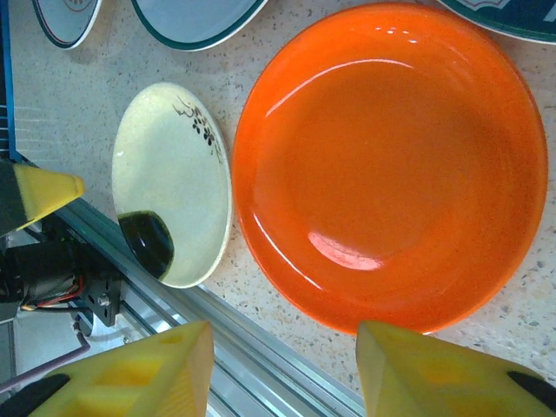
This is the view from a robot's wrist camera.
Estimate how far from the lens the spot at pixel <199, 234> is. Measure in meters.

About 0.263 meters.

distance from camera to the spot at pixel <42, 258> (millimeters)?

About 364 millimeters.

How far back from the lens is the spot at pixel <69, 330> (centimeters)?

About 47.8 centimeters.

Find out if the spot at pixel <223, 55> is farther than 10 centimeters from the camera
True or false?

True.

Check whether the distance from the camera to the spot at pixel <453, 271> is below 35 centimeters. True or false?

True.

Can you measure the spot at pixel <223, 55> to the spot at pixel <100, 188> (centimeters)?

About 22.0 centimeters.

